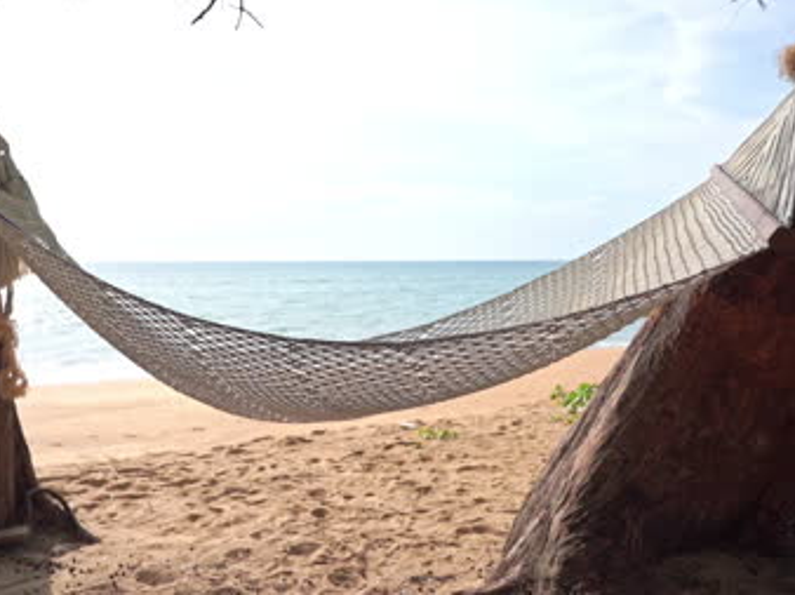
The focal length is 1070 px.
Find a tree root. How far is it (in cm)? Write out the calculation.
Pixel: (55, 513)
Edge pixels: (29, 495), (97, 542)
Span in pixels = √((97 − 29)² + (542 − 495)²) = 83 px
Real span ≈ 26.5 cm
Distance = focal length × real span / span in pixels = 1070 × 26.5 / 83 = 341.6 cm
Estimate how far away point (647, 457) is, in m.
2.485
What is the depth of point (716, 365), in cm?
243.2
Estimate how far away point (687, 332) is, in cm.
244.8
